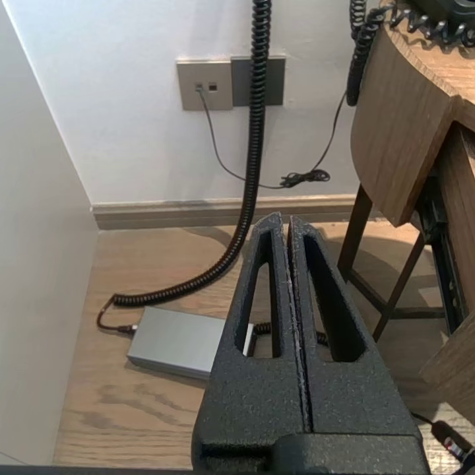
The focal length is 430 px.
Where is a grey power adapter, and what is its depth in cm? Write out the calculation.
Location: (180, 344)
Edges: (168, 372), (181, 312)
Apparent size = √((181 - 168)² + (372 - 312)²) = 61 px
Actual size ≈ 10.2 cm
Depth = focal length × actual size / apparent size = 430 × 10.2 / 61 = 71.9 cm
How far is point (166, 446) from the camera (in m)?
0.676
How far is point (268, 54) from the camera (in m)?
0.593
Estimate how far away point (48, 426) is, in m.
0.666
